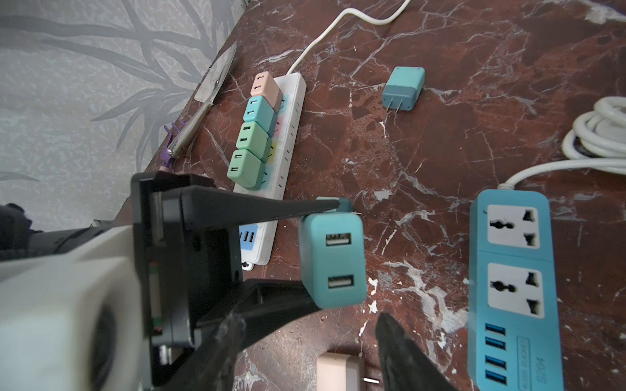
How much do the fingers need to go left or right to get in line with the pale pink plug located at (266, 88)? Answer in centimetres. 6.3 cm left
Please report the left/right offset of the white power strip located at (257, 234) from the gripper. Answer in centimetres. 6.8 cm left
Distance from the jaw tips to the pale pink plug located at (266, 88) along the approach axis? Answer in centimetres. About 30.6 cm
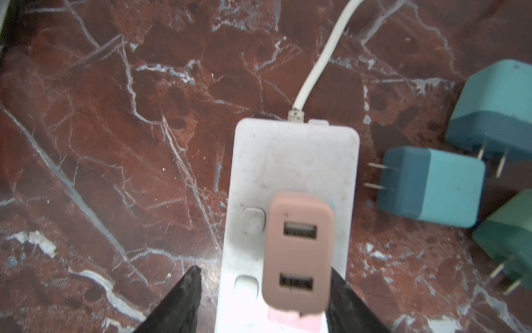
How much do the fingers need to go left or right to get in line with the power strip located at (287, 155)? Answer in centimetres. 1.6 cm right
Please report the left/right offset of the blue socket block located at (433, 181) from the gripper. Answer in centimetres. 10.3 cm right
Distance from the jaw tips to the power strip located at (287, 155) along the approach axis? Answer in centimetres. About 4.7 cm
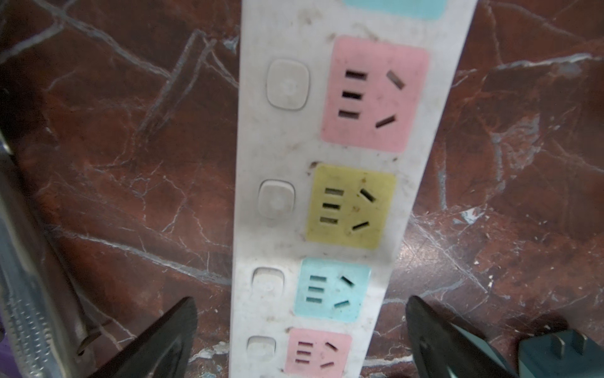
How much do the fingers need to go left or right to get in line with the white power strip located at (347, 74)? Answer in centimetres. 1.7 cm right
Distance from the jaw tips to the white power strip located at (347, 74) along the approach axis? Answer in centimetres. About 2.3 cm
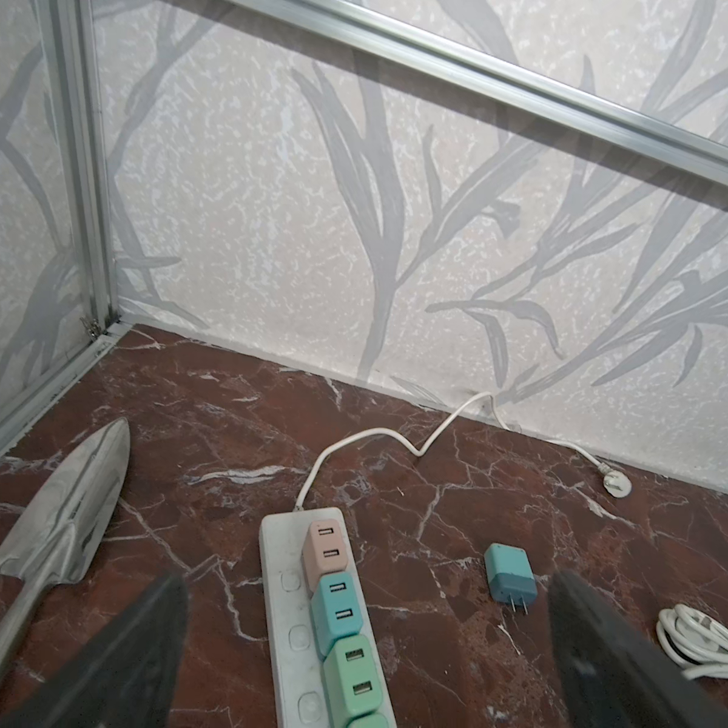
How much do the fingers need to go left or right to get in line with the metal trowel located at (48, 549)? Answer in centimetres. 25.3 cm left
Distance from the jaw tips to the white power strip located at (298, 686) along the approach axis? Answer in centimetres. About 10.0 cm
